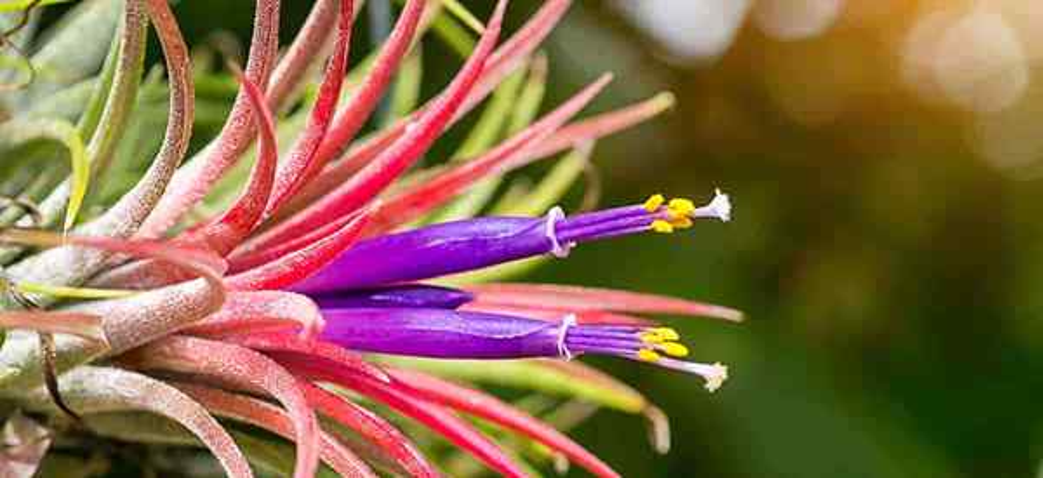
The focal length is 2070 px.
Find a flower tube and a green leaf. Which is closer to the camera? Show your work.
Flower tube: pixel (498, 244), depth ≈ 22.4 cm
Green leaf: pixel (529, 378), depth ≈ 28.8 cm
Depths: 22.4 < 28.8
Answer: flower tube
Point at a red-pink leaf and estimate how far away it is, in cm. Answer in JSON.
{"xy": [591, 301], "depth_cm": 25.5}
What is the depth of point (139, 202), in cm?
21.3
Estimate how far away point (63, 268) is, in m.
0.22
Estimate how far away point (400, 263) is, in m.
0.23
